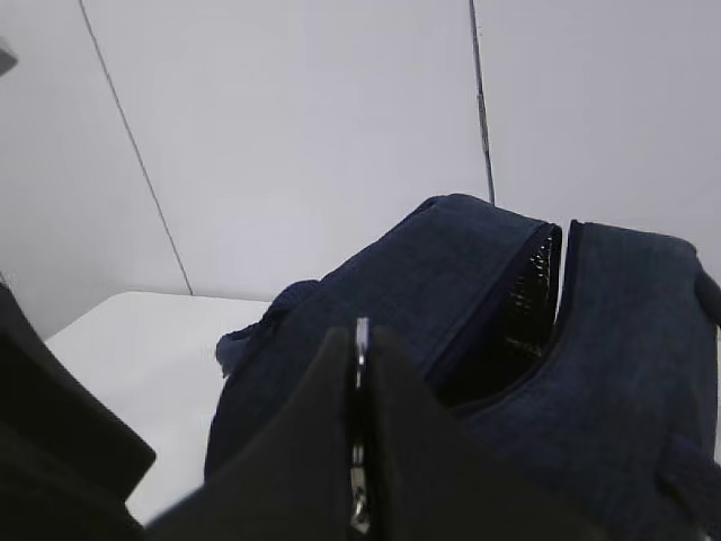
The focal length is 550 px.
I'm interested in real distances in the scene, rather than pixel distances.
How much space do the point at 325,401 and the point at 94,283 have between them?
82.3 centimetres

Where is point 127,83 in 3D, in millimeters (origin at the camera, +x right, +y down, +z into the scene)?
(-254, -180, 602)

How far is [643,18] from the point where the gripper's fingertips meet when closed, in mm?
345

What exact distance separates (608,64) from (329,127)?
0.774 ft

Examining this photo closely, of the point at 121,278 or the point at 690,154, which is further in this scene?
the point at 121,278

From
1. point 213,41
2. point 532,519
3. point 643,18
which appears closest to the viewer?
point 532,519

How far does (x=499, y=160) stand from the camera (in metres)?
0.443

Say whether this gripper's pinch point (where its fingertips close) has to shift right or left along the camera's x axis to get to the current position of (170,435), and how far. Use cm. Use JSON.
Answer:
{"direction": "left", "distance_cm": 16.1}

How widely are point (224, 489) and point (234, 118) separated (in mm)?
528

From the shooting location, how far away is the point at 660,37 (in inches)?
14.09

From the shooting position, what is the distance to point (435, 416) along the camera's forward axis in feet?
0.274

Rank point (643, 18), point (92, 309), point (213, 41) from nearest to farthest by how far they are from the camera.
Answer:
point (643, 18)
point (213, 41)
point (92, 309)

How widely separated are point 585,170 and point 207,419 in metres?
0.367

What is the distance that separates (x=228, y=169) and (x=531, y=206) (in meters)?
0.320

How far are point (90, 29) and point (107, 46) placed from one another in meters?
0.027

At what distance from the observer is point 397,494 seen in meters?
0.064

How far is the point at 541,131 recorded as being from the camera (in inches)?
16.45

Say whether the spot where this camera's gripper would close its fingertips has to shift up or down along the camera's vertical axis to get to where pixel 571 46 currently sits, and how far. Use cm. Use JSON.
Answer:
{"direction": "up", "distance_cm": 16.6}

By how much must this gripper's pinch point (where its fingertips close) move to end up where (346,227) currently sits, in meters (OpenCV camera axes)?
(-0.016, -0.049, 0.427)

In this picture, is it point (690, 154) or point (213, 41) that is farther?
point (213, 41)

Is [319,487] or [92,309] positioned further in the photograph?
[92,309]

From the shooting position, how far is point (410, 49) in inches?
17.23

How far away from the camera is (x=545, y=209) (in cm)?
44.4

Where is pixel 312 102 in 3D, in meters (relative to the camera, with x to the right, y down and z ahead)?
(-0.046, -0.135, 0.503)

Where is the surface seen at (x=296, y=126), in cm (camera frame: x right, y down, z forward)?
(-6.3, -11.7, 52.3)

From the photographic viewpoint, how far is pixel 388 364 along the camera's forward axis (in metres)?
0.099

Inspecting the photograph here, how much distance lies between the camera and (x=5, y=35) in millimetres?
659
